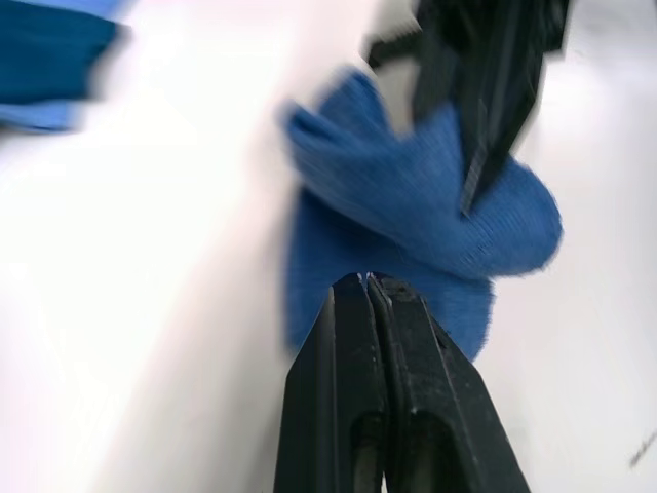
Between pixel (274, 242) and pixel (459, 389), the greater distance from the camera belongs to pixel (274, 242).
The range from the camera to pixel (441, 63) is 12 cm.
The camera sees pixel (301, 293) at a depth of 15 cm.
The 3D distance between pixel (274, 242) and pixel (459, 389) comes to 11 cm.
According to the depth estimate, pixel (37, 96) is 20 cm from the camera.
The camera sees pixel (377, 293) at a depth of 8 cm.
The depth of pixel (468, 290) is 13 cm.
